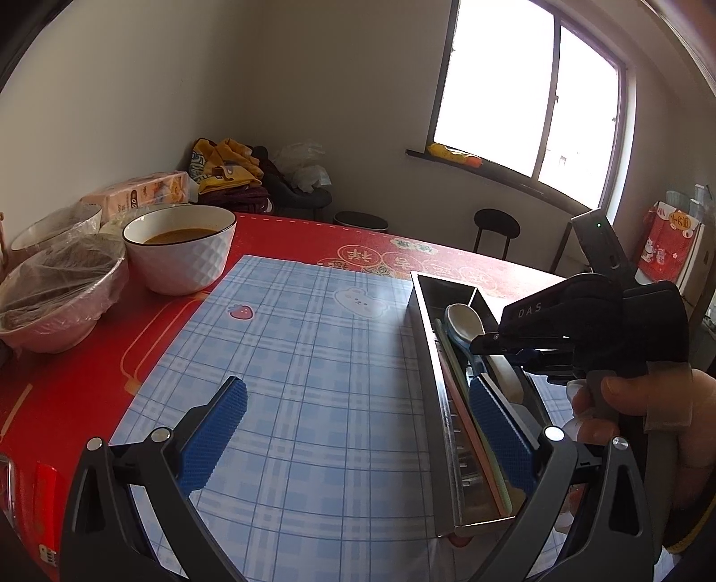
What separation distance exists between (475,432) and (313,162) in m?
1.02

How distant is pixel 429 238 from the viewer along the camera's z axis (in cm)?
128.9

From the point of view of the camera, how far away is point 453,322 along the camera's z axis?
10.95 inches

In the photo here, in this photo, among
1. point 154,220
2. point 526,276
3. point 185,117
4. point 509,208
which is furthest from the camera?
point 509,208

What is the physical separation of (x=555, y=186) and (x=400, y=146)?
1.02m

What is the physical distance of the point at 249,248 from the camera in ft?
1.33

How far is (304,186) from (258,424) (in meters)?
0.94

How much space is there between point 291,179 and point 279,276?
754mm

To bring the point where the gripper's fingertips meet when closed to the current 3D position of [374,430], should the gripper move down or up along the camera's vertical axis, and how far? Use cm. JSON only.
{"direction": "down", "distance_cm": 6.1}

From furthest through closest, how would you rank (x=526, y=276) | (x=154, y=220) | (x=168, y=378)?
(x=526, y=276) → (x=154, y=220) → (x=168, y=378)

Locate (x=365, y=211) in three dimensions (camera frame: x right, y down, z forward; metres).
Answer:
(0.045, -0.397, 1.232)

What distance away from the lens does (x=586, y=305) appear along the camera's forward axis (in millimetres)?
102

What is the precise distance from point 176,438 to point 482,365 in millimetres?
232

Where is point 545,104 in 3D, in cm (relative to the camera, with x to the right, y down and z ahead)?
(108.4, -110.0, 99.1)

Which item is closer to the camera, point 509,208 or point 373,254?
point 373,254

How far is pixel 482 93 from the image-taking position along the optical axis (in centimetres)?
102.3

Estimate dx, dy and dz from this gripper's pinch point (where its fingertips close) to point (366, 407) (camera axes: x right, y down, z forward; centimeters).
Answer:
(0.9, 4.9, 6.9)

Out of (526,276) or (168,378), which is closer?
(168,378)

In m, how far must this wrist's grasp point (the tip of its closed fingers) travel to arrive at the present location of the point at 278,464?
0.09

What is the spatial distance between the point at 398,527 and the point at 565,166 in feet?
6.20

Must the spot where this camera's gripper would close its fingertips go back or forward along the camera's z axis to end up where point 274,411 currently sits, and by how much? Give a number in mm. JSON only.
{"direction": "forward", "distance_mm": 51}

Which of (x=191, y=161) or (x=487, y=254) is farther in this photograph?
(x=487, y=254)

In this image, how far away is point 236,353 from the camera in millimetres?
222

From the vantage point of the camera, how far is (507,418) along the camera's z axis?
0.07 meters

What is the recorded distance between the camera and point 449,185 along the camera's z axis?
45.72 inches

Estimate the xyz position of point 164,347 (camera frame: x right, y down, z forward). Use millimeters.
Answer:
(-173, 45, 204)

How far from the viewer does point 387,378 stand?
22.9cm
